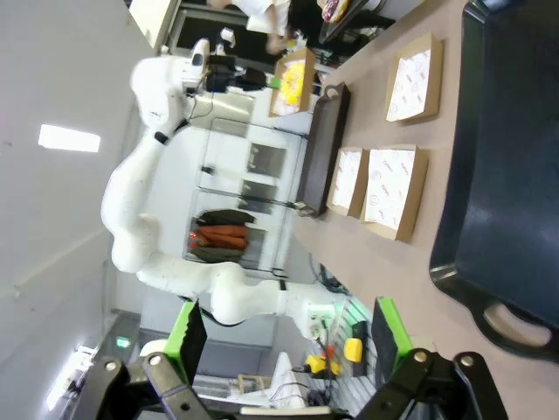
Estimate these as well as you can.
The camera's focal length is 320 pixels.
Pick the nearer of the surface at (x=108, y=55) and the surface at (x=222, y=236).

The surface at (x=108, y=55)

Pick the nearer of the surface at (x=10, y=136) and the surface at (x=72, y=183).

The surface at (x=10, y=136)

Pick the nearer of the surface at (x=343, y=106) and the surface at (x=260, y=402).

The surface at (x=343, y=106)

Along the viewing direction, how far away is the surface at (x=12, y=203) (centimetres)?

170 cm

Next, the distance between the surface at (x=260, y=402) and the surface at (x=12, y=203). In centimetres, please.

211 cm

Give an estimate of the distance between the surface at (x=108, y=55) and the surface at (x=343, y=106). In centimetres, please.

301 cm

